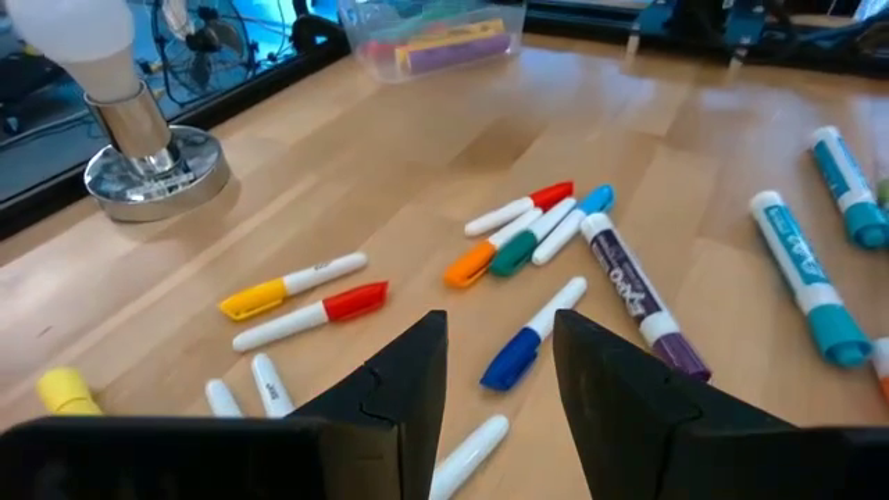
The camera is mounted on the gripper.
After a horizontal flip of the image, would the orange marker at (467,270) sit on the right side of the yellow highlighter at (264,296)? no
Scanning the photo bottom row first and moving up, which gets encountered earlier, the yellow highlighter at (264,296) or the yellow marker at (63,389)? the yellow marker
With x increasing rightward in the image, would sorting the list [the pink-red marker at (350,304), the blue-capped marker at (517,356)] by descending x leave it unchanged? no
Which direction, left or right, would a camera pan that heads toward the yellow highlighter at (264,296)? left
Turning the picture a quarter turn counterclockwise, is the blue-capped marker at (517,356) then below or above the pink-red marker at (350,304)? above
